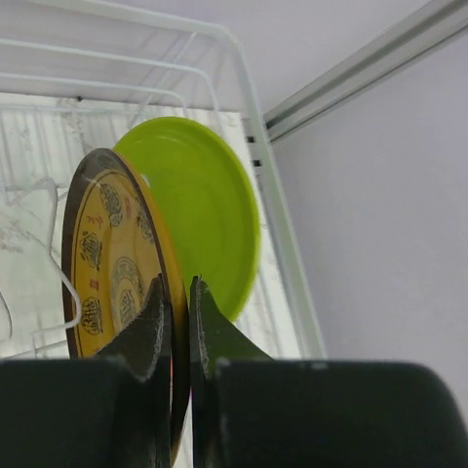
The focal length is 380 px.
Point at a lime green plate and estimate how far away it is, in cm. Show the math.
Position in the image: (196, 177)
Endpoints: (158, 118), (249, 293)
Apparent span = √((249 − 158)² + (293 − 118)²) = 197 px
True span ≈ 12.1 cm
Depth = focal length × true span ÷ apparent span = 380 × 12.1 ÷ 197 = 23.3 cm
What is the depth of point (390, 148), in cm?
36.0
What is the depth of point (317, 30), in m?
0.31
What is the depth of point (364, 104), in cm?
37.5
